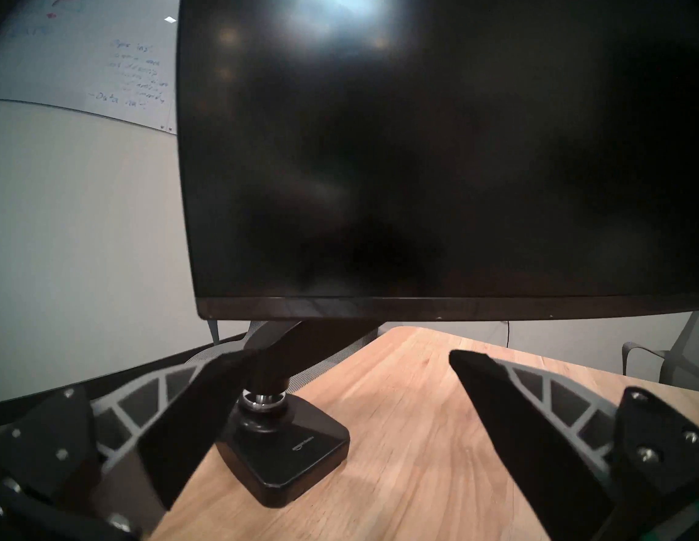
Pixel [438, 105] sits 132 mm from the camera.
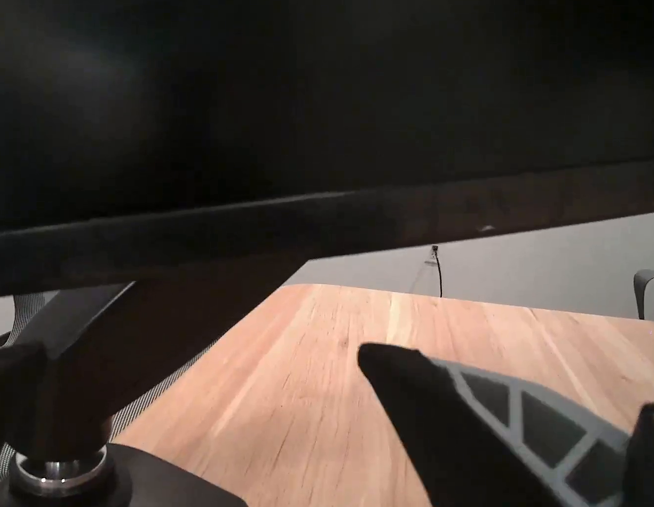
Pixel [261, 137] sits 94 mm from the camera.
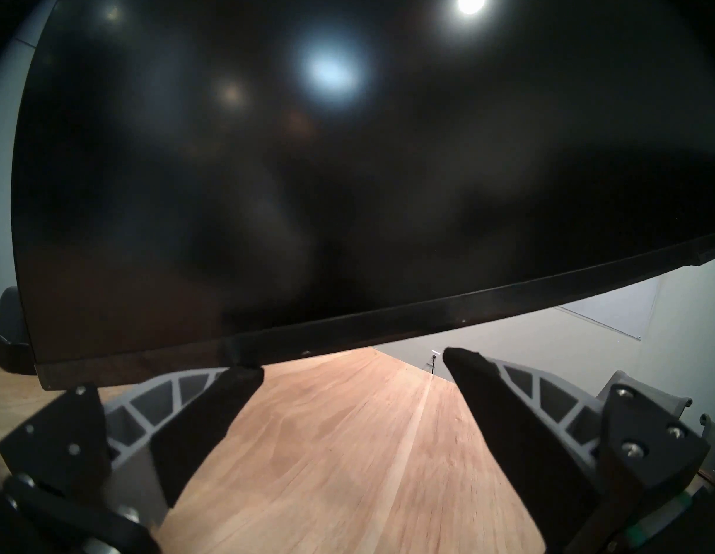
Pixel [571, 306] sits 2061 mm from the camera.
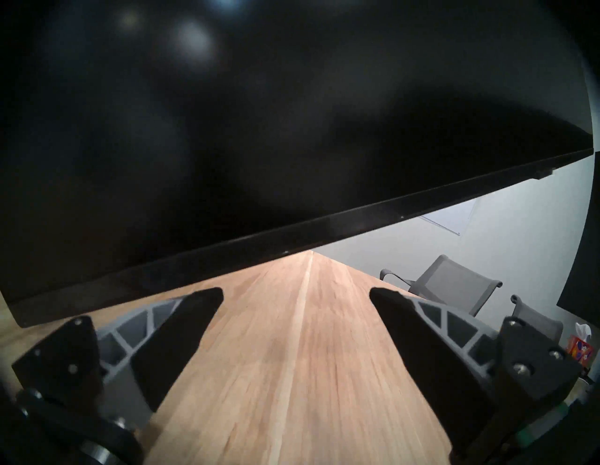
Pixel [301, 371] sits 163 mm from the camera.
